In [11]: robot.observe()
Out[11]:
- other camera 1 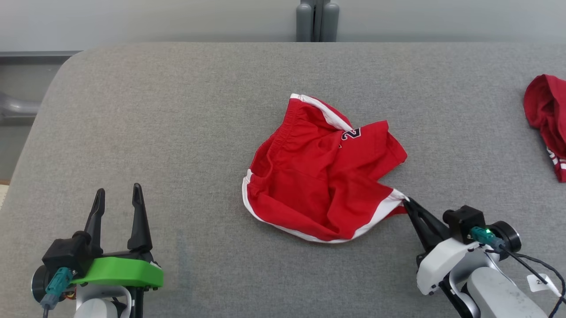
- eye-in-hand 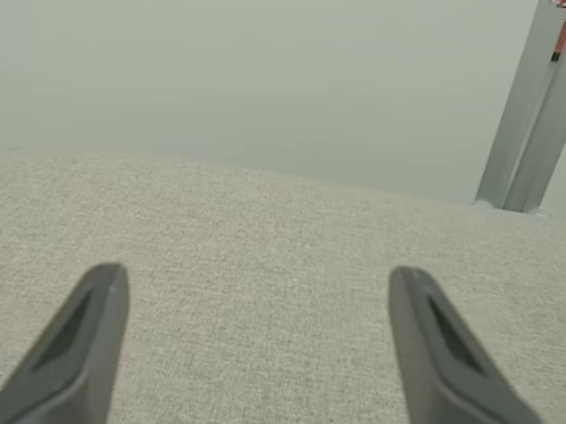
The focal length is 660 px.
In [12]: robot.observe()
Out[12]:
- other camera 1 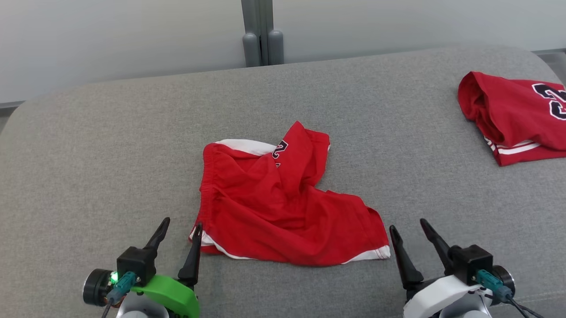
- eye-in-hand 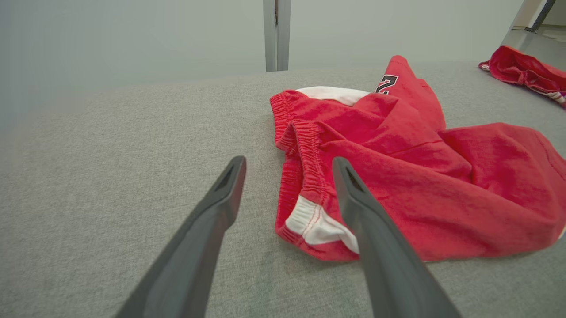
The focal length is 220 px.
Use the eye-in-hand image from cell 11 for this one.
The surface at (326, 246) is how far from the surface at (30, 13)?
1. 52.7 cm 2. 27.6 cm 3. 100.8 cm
1. 52.7 cm
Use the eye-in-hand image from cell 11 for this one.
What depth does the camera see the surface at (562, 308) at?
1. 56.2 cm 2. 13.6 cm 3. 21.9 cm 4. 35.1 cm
4. 35.1 cm
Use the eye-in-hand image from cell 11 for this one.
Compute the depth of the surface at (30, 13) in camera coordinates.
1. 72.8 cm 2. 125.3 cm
1. 72.8 cm
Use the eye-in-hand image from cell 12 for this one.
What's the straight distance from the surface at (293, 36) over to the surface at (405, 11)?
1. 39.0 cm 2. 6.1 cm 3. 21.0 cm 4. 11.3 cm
1. 39.0 cm
